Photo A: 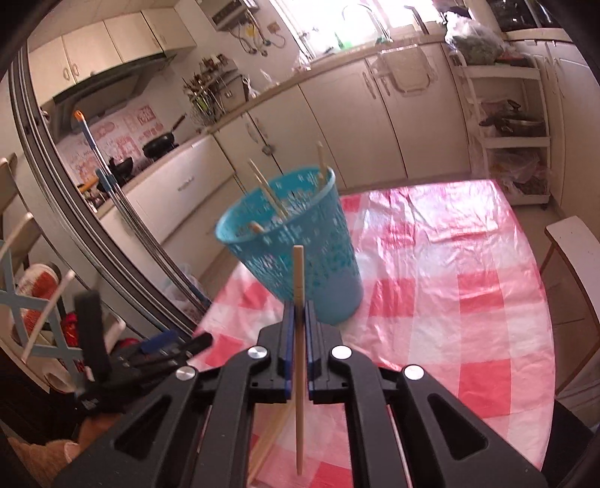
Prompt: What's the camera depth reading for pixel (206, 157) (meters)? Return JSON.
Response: {"answer_m": 1.313}

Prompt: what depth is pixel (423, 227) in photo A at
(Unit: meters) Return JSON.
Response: {"answer_m": 0.313}

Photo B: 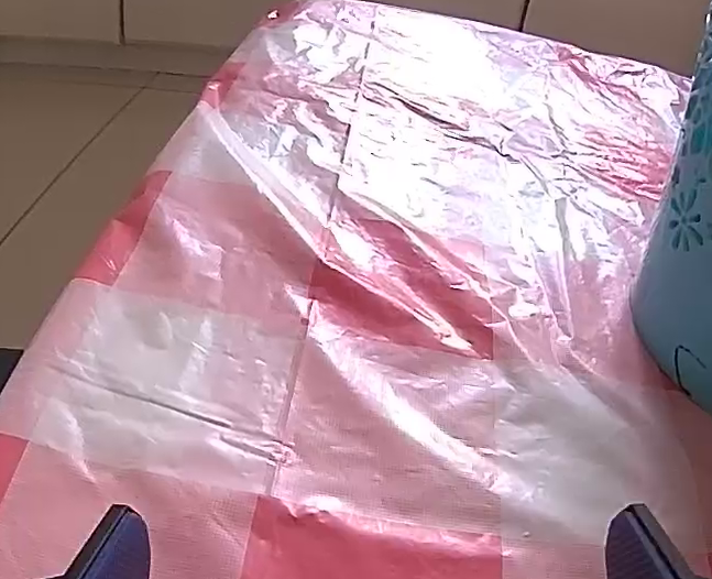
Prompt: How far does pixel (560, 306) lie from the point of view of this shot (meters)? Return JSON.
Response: {"answer_m": 0.207}

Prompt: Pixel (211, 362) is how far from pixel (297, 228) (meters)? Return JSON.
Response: {"answer_m": 0.063}

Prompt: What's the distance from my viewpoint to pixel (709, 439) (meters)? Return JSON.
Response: {"answer_m": 0.171}

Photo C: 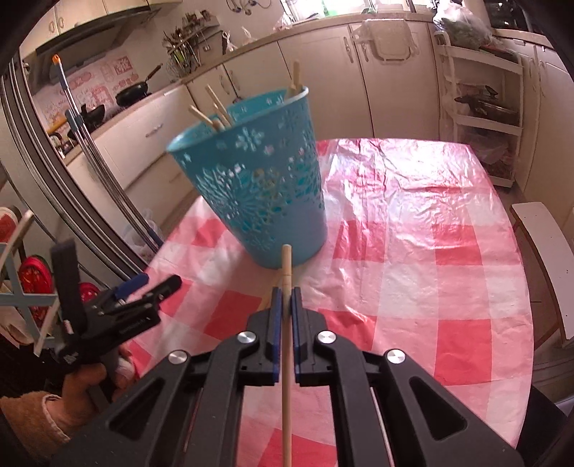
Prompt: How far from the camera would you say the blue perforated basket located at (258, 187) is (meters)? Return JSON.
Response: {"answer_m": 0.155}

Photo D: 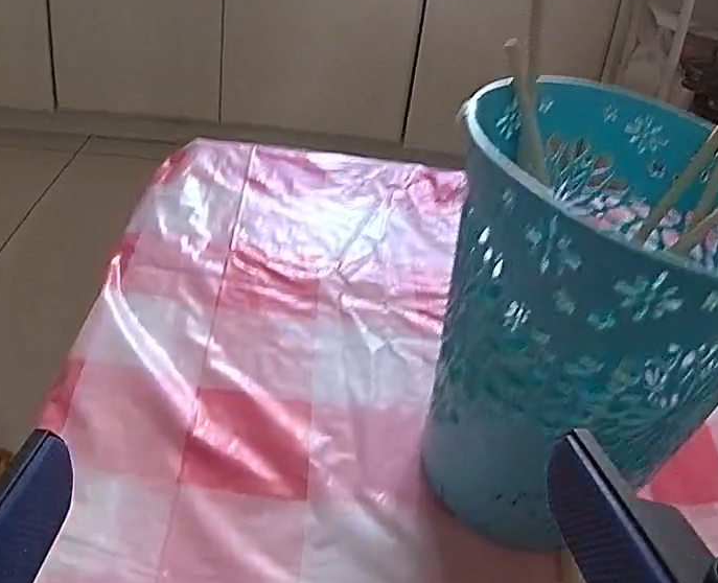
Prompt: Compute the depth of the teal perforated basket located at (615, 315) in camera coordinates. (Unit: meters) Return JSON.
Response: {"answer_m": 0.162}

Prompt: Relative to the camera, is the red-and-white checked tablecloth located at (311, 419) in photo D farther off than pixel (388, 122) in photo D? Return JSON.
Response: {"answer": false}

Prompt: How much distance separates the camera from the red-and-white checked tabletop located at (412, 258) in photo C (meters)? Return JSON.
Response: {"answer_m": 0.191}

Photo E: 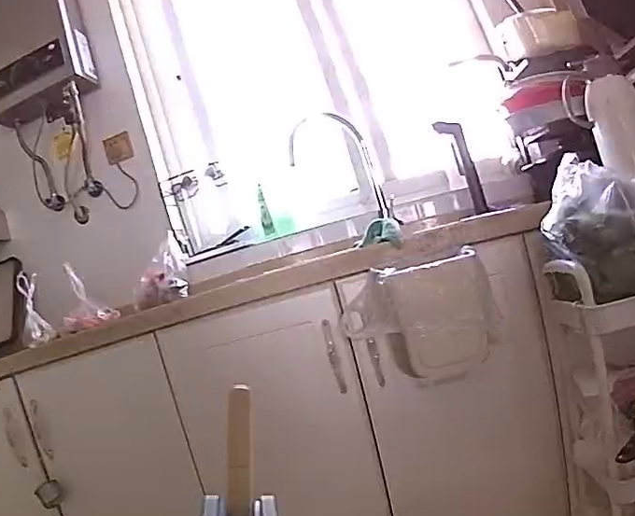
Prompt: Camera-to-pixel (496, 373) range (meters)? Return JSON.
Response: {"answer_m": 1.020}

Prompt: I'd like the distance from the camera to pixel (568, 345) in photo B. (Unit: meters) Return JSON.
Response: {"answer_m": 0.193}

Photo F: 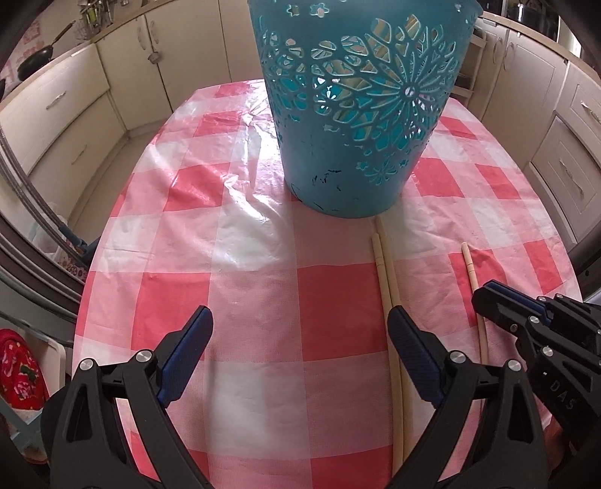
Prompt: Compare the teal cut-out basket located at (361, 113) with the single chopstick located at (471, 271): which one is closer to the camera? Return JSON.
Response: {"answer": "teal cut-out basket"}

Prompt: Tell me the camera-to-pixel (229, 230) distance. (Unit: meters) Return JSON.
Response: {"answer_m": 0.158}

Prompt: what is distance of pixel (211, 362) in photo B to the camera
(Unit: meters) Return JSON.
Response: {"answer_m": 0.170}

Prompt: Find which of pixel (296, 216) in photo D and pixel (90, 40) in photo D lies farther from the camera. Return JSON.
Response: {"answer": "pixel (90, 40) in photo D"}

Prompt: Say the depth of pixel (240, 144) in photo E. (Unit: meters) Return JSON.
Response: {"answer_m": 1.705}

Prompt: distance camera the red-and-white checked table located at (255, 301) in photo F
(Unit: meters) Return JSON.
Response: {"answer_m": 0.130}

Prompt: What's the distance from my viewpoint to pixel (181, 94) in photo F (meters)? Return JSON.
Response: {"answer_m": 0.904}

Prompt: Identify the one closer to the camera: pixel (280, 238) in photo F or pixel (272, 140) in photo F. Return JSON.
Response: {"answer": "pixel (280, 238) in photo F"}

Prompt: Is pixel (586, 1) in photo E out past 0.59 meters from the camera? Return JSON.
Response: {"answer": true}

